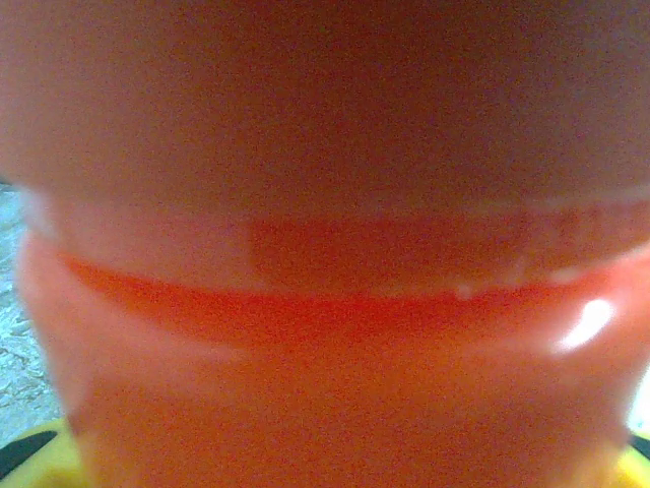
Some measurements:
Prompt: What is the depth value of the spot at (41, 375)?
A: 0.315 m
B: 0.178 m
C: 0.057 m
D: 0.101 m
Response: A

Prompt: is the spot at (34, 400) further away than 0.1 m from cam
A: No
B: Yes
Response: B

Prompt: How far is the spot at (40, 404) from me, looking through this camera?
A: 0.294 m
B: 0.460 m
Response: A

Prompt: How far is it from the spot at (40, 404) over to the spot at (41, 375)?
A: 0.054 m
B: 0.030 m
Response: B

